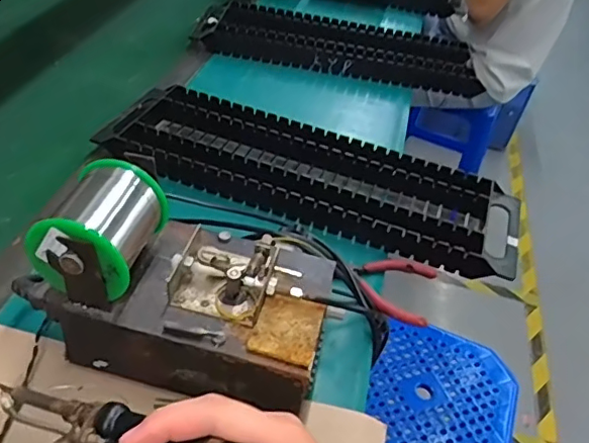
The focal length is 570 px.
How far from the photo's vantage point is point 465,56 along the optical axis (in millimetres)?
891

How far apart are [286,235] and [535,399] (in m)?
1.11

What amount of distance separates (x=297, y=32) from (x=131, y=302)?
0.60 m

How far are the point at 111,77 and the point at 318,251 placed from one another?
0.43 meters

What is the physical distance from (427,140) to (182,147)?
4.782 feet

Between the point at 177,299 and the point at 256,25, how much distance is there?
1.963 ft

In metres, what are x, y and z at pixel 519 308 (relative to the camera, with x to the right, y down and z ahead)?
(0.596, 0.231, 1.508)

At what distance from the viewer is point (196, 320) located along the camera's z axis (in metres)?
0.39

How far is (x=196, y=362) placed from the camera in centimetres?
38.6

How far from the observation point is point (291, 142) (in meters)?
0.65

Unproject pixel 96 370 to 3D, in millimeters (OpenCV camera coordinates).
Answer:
(-147, 111, 418)

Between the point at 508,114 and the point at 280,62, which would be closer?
the point at 280,62

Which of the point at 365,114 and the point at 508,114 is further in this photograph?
the point at 508,114

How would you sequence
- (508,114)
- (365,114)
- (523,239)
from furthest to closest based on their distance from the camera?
1. (508,114)
2. (523,239)
3. (365,114)

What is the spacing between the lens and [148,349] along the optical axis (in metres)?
0.39

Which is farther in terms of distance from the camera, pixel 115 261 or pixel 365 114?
pixel 365 114

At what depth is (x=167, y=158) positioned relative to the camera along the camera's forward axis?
596 millimetres

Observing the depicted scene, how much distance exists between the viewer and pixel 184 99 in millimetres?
677

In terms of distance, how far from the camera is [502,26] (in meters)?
1.42

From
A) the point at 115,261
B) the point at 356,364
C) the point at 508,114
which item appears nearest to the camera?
the point at 115,261

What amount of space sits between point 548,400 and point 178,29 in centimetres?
115.5

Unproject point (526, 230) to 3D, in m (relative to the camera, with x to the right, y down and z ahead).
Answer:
(0.742, 0.028, 1.822)

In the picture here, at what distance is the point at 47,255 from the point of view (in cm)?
36.2
